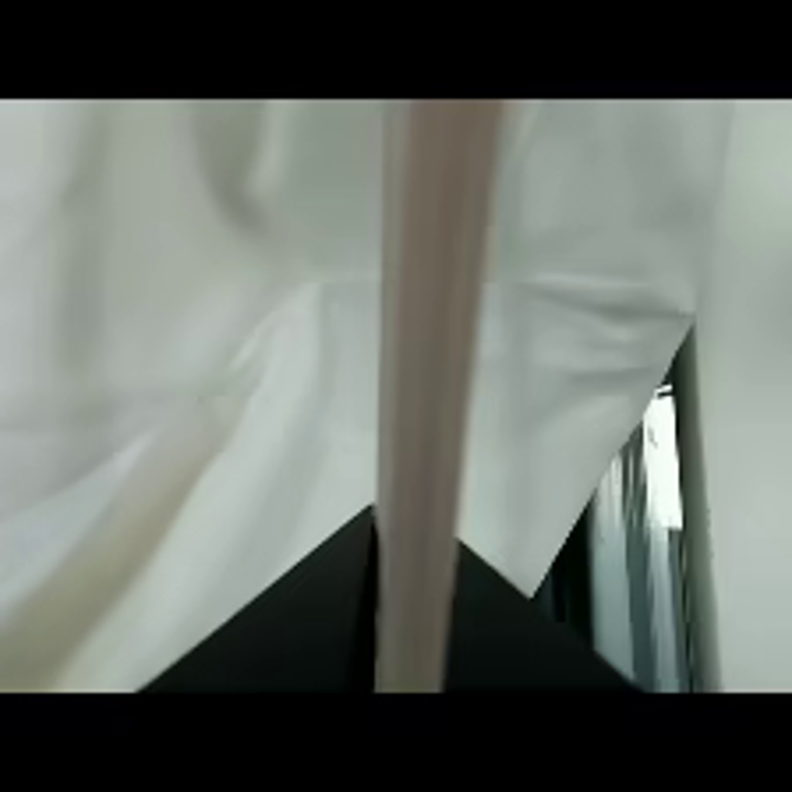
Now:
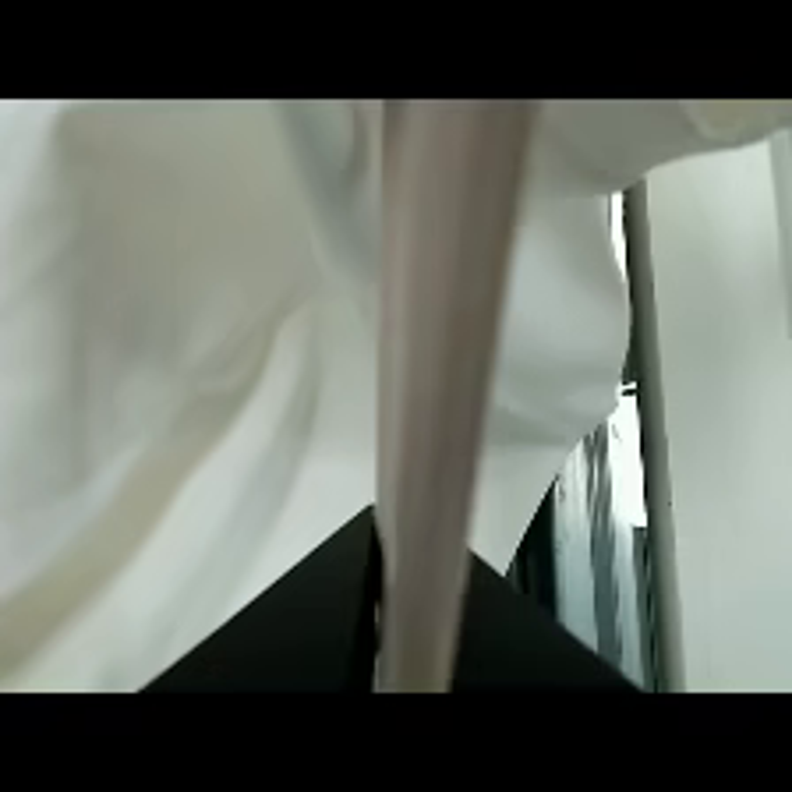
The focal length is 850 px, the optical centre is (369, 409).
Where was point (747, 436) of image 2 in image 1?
[785, 437]
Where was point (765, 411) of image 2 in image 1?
out of view
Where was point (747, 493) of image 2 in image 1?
[785, 494]
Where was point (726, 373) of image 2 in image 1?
[763, 373]
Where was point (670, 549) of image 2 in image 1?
[705, 550]
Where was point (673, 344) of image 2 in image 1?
[709, 345]
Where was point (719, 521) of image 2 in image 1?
[756, 522]
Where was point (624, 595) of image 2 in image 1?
[659, 596]
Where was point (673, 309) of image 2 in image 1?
[709, 309]
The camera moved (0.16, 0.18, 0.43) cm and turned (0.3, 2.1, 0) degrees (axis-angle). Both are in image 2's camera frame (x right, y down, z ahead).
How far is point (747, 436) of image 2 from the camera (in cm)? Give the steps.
Same point in image 1: (785, 437)
Lens distortion: small
Corrected for the turn = (785, 437) rotated by (-0.3, -2.1, 0) degrees = (747, 441)
Shift in y = 441 - 436 = 5 px, too small to triangulate
Depth by eye ≈ 33.2 cm
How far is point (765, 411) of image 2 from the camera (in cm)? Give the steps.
Same point in image 1: out of view, so can't triangulate
Depth by eye ≈ 33.6 cm
